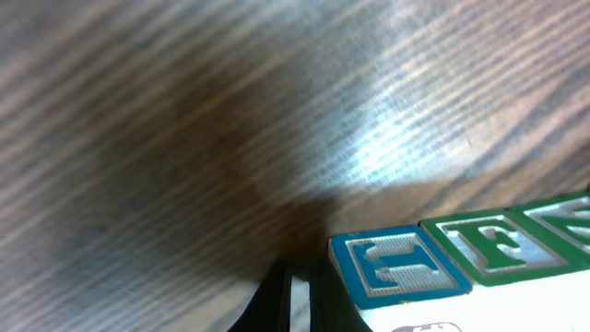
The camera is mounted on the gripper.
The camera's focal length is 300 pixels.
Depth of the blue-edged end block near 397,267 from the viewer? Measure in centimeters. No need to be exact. 8 centimeters
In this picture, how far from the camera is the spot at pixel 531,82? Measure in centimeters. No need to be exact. 8 centimeters
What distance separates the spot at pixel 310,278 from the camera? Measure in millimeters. 96 millimeters
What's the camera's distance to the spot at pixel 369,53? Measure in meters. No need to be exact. 0.07 meters
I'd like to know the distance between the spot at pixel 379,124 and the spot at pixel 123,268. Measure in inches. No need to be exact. 3 inches
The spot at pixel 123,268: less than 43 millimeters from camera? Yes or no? No
